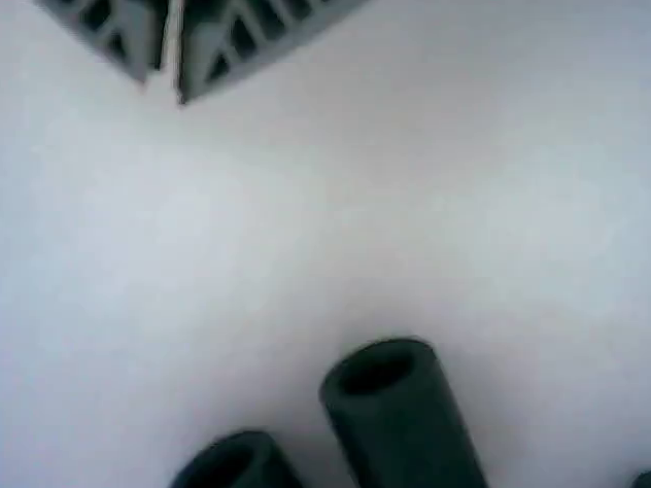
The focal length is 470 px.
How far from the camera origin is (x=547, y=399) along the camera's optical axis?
0.499ft

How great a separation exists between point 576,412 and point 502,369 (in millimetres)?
25

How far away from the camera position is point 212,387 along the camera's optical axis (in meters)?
0.157

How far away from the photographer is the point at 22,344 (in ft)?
0.539

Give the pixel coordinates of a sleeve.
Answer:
(403, 419)

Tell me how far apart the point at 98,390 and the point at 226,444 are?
4.8cm

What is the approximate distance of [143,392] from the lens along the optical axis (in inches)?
6.19

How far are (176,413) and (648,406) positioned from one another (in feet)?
0.497

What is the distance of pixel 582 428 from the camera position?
149mm

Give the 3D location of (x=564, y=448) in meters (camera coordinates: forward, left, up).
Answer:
(0.148, -0.074, -0.064)

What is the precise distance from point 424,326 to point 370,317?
1.9cm

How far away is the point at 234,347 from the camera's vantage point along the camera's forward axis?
0.526 feet

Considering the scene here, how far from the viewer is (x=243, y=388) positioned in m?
0.156

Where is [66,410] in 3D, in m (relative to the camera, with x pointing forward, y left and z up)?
(0.157, 0.087, -0.056)

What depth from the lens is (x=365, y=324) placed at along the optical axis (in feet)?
0.526
